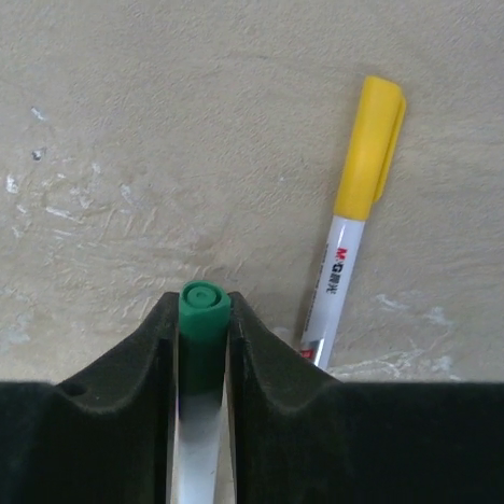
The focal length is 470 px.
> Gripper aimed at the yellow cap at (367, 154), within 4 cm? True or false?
false
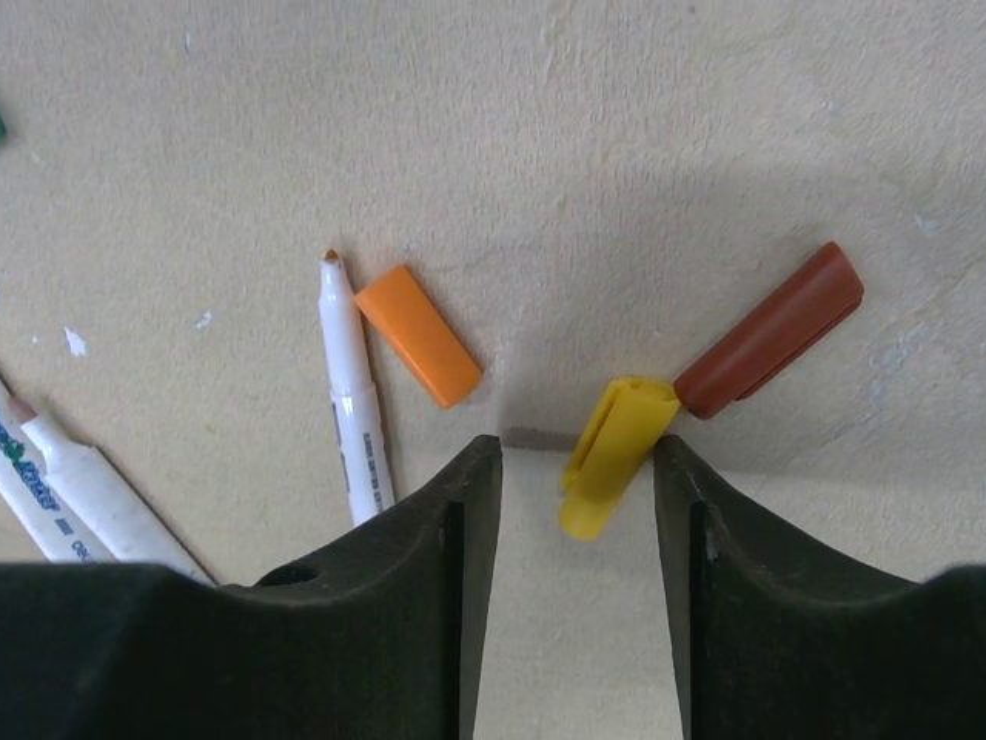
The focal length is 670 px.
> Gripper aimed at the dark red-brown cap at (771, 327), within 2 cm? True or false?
false
